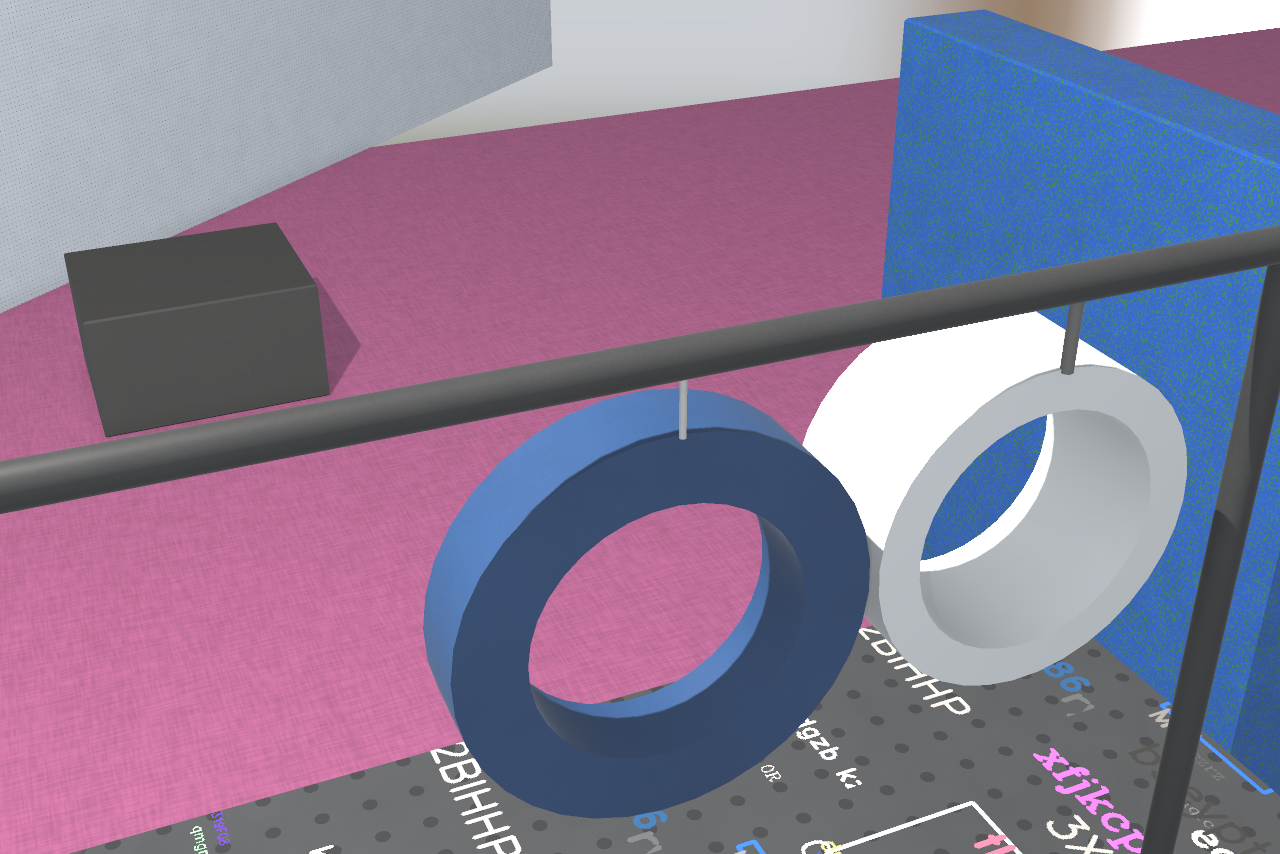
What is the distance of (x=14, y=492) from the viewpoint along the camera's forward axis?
0.284m

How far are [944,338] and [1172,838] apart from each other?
8.14 inches

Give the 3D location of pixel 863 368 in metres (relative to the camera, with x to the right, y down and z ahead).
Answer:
(0.063, -0.016, 0.416)

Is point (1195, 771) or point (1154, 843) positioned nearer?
point (1154, 843)

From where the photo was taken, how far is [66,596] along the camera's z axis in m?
2.430

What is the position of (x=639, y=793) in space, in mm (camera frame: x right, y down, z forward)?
(0, 97, 394)

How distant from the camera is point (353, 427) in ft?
1.005

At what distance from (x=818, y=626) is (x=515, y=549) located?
9.4cm

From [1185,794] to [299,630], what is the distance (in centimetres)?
200.4

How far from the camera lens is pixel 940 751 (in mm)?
684

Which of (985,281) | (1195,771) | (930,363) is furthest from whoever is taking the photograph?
(1195,771)

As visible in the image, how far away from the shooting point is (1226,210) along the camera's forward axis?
1.665 m

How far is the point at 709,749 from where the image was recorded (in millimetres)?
397

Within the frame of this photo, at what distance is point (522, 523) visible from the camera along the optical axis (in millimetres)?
340

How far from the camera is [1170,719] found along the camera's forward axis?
47.8 cm

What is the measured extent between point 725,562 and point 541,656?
393 mm

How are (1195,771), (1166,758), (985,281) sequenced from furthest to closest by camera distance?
(1195,771) → (1166,758) → (985,281)

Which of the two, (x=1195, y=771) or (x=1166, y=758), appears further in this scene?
(x=1195, y=771)

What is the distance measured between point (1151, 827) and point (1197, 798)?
0.586ft

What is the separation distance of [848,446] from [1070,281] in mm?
76

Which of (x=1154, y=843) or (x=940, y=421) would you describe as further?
(x=1154, y=843)

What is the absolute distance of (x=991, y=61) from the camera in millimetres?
2000

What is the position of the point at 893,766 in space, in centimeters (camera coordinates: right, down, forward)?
(11.5, 15.4, 67.5)
